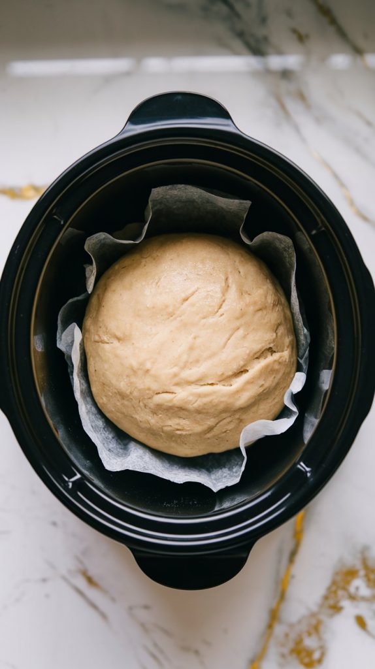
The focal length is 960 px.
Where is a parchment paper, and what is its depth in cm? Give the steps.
Pixel: (108, 251)
Opposite edges: (162, 476), (196, 190)
Span in pixels = √((196 − 162)² + (476 − 190)²) = 288 px
Physical span ≈ 22.5 cm
Depth = focal length × physical span / span in pixels = 960 × 22.5 / 288 = 75.0 cm
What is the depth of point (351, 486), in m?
0.814
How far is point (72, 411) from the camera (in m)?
0.741
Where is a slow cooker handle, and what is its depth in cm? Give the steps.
Pixel: (193, 567)
Opposite edges: (142, 570), (245, 562)
Span in pixels = √((245 − 142)² + (570 − 562)²) = 103 px
Physical span ≈ 7.4 cm
Depth = focal length × physical span / span in pixels = 960 × 7.4 / 103 = 69.0 cm
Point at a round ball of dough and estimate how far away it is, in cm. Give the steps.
Pixel: (189, 342)
Opposite edges: (187, 236), (191, 455)
Span in pixels = √((191 − 187)² + (455 − 236)²) = 219 px
Physical span ≈ 16.7 cm
Depth = focal length × physical span / span in pixels = 960 × 16.7 / 219 = 73.2 cm
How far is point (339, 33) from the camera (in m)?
0.817
